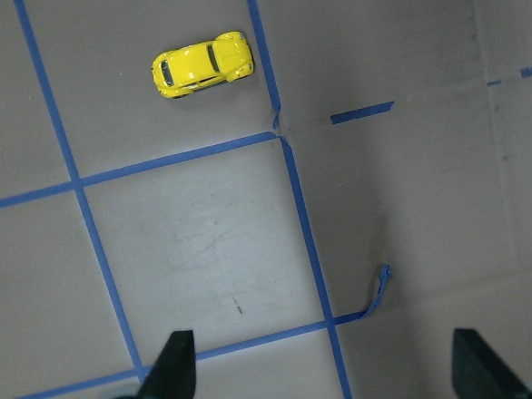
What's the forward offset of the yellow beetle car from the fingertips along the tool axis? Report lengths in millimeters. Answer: Approximately 280 mm.
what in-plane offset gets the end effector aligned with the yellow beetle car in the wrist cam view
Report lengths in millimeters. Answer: 110 mm left, then 146 mm up.
